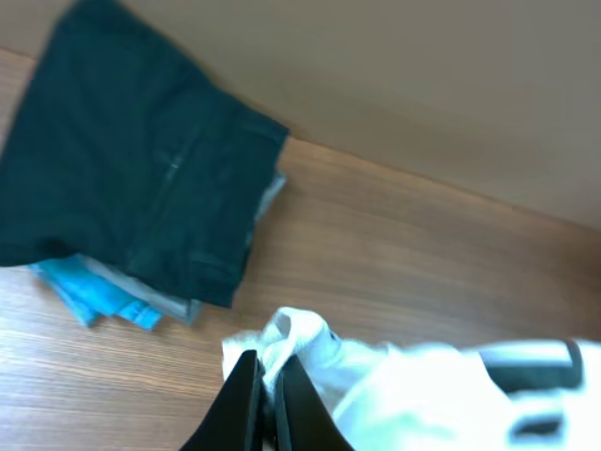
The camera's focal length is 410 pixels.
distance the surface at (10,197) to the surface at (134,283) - 133mm
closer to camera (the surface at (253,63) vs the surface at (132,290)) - the surface at (132,290)
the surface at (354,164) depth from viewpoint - 654mm
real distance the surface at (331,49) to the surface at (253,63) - 94mm
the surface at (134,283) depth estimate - 388mm
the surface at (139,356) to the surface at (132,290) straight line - 95mm
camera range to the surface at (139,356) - 438mm
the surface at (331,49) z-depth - 451mm
